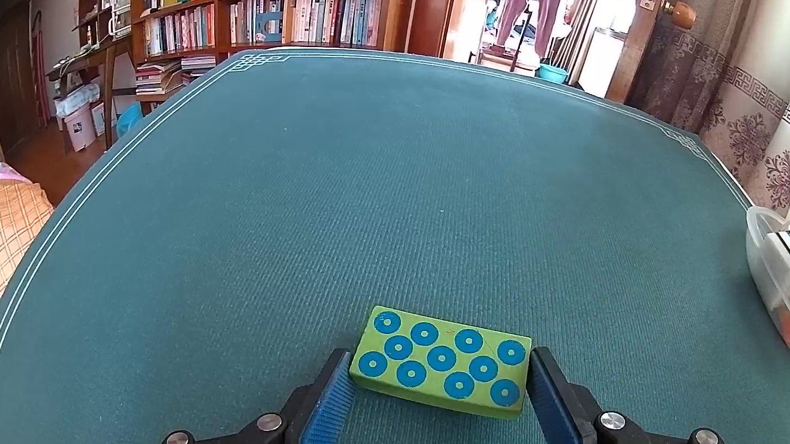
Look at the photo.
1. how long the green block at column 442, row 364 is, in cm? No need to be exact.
6 centimeters
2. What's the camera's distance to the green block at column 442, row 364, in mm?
111 millimeters
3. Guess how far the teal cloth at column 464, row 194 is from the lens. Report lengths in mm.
215 millimeters
